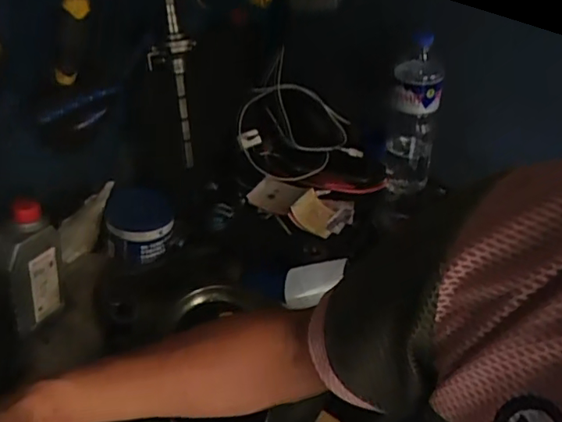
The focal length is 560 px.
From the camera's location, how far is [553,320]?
0.233 metres

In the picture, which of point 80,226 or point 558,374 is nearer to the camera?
point 558,374

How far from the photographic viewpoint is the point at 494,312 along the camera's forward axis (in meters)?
0.254

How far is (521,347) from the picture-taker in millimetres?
243

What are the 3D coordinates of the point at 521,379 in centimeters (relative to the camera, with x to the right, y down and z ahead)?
(10.6, 7.4, 24.6)

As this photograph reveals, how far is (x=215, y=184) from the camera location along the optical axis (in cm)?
98.9

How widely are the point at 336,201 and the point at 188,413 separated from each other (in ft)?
1.726

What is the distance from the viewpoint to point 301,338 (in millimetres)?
476

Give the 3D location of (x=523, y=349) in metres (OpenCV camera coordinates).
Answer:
(0.105, 0.060, 0.242)

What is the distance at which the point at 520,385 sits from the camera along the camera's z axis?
0.809 feet

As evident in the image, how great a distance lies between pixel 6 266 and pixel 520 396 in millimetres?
606

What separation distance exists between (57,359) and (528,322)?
66.3cm

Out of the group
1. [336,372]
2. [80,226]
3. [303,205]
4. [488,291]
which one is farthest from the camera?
[303,205]

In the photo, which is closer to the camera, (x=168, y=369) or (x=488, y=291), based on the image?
(x=488, y=291)

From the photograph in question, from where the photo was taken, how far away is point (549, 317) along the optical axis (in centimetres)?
23.4

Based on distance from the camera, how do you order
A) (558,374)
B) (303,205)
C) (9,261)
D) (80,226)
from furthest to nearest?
(303,205) → (80,226) → (9,261) → (558,374)

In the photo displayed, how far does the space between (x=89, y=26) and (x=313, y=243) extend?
42.9 centimetres

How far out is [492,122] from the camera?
1.022 meters

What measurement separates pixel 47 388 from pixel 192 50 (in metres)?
0.511

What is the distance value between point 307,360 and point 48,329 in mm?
432

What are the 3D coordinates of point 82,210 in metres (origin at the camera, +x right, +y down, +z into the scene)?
(-0.268, -0.001, 0.752)

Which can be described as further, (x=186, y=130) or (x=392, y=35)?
(x=392, y=35)

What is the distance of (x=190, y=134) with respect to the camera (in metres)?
0.867
